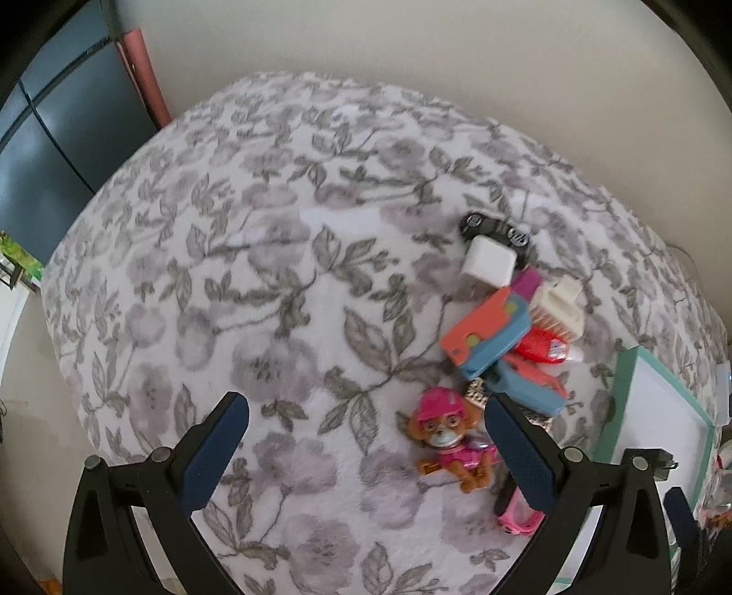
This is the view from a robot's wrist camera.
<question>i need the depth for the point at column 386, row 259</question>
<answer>0.241 m</answer>
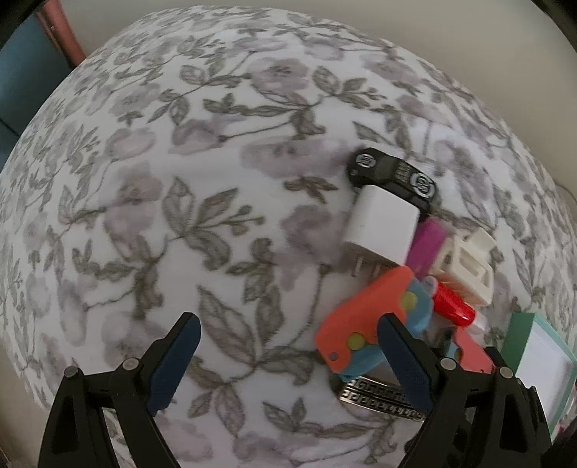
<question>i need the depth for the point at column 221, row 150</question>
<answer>0.158 m</answer>
